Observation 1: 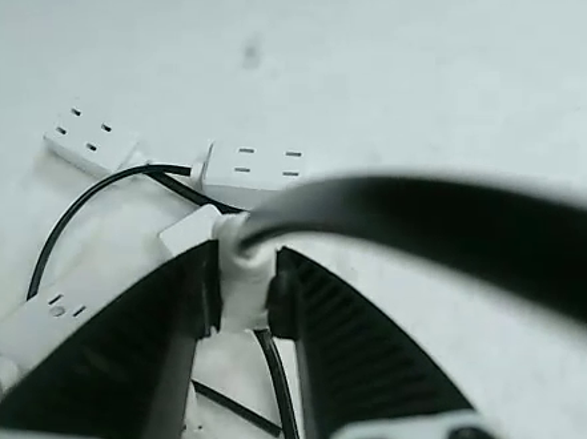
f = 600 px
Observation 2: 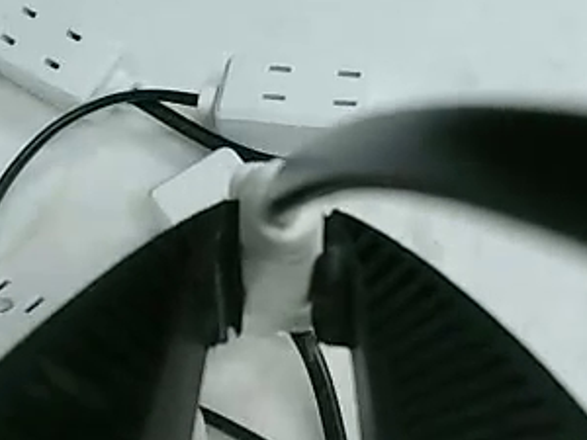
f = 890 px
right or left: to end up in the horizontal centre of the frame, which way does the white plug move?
right
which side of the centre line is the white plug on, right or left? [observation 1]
left
